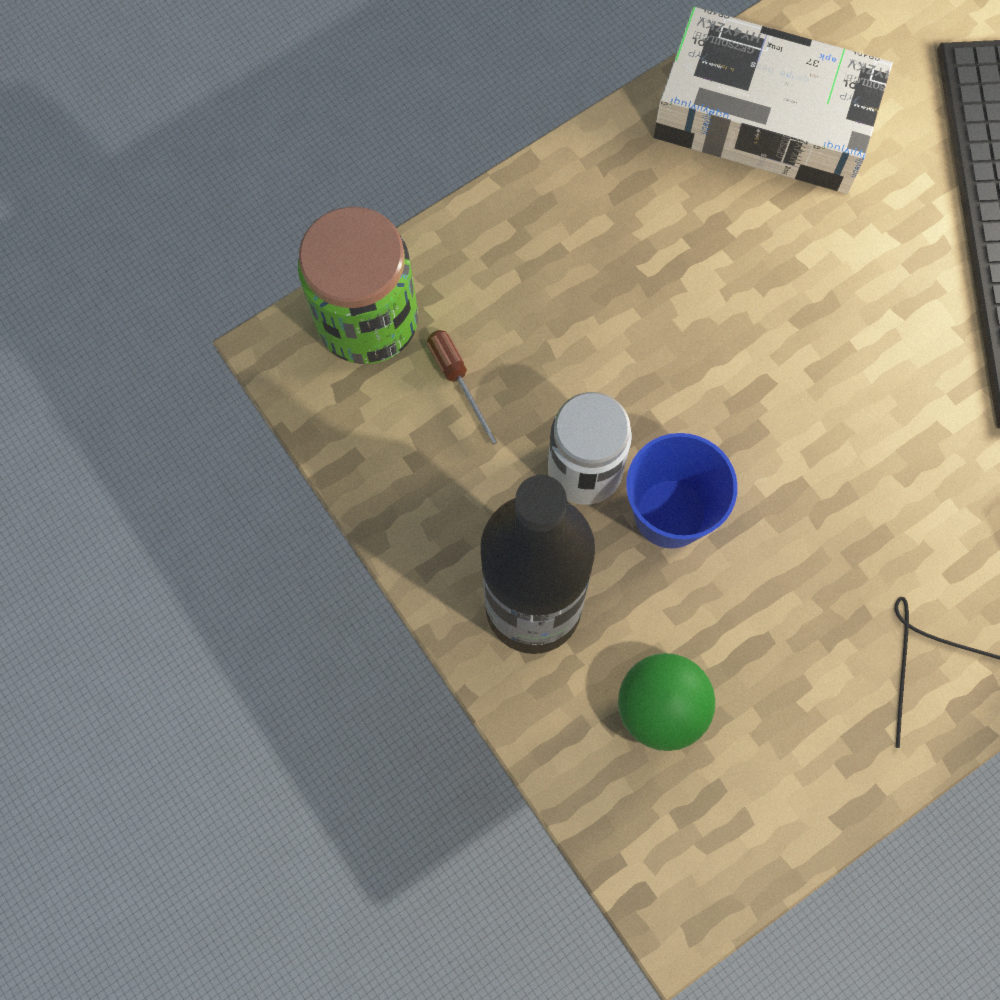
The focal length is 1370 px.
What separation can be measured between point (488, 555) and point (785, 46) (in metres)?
0.553

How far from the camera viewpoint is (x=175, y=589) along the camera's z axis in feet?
5.769

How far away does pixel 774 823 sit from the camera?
103.7 cm

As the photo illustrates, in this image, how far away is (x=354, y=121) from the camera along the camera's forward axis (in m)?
1.948

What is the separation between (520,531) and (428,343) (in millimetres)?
346

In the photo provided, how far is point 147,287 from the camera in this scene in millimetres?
1878

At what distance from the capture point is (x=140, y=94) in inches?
77.29

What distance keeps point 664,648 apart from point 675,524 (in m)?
0.100

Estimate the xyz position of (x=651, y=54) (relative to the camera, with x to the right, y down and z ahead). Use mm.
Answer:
(218, -641, 1974)

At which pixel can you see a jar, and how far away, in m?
(589, 447), 1.009 m

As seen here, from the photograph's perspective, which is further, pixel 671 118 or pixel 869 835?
pixel 671 118

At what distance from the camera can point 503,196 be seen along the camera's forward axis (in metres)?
1.188

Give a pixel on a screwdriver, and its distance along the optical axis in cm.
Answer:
(454, 370), 112.2 cm

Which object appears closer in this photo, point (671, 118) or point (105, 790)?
point (671, 118)

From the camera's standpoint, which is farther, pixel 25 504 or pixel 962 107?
pixel 25 504

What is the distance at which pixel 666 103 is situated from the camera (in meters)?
1.146

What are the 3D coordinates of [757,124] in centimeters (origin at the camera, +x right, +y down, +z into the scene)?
(21.3, -31.1, 113.7)

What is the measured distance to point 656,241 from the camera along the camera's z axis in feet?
3.852

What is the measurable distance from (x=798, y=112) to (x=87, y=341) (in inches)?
42.68
